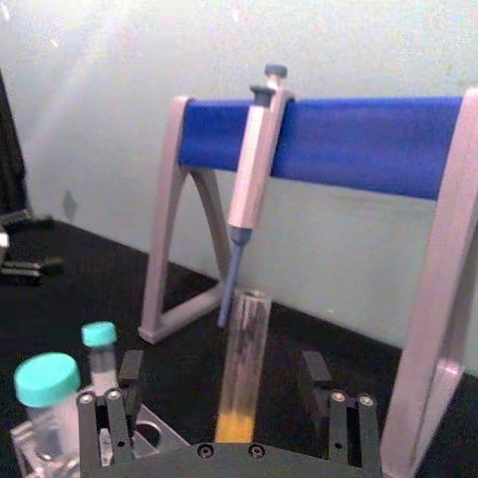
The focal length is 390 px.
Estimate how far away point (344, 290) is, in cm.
46.9
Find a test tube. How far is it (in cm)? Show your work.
Position in the image: (46, 378)
Opposite edges: (38, 356), (71, 455)
Apparent span = sqrt((71 - 38)**2 + (455 - 356)**2) = 104 px
Physical span ~ 6.3 cm
Distance = focal length * physical span / apparent span = 390 * 6.3 / 104 = 23.6 cm
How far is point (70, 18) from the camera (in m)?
0.681
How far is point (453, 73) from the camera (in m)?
0.337
